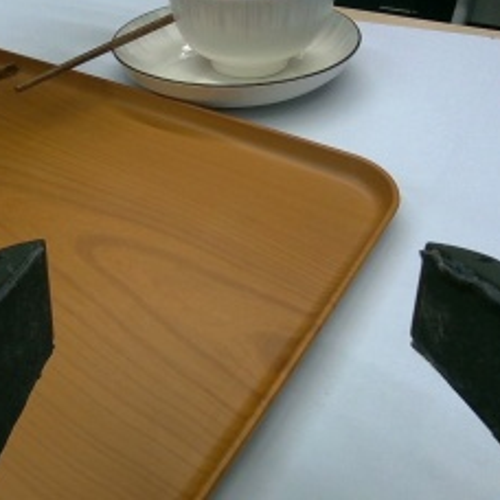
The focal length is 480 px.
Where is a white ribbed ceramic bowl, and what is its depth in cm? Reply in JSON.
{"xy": [246, 31], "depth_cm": 29.6}
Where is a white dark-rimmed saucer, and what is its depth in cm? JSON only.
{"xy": [185, 84], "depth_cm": 29.7}
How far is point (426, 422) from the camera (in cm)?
15.7
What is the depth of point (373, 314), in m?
0.191
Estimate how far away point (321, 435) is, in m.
0.156
